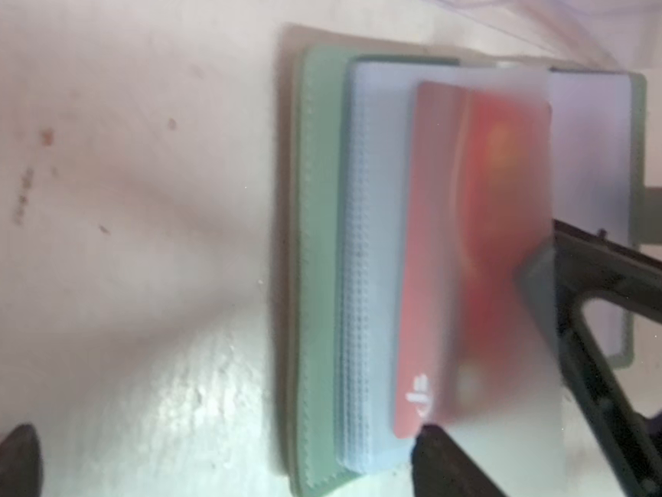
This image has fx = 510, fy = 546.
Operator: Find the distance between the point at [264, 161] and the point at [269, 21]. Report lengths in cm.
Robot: roughly 3.1 cm
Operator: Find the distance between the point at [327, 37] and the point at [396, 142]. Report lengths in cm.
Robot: roughly 3.0 cm
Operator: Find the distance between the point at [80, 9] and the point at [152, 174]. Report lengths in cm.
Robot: roughly 3.4 cm
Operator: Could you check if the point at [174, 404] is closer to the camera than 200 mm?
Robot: yes
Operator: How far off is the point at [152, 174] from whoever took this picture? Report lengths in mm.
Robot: roughly 103 mm
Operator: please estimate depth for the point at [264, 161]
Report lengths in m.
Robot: roughly 0.120 m
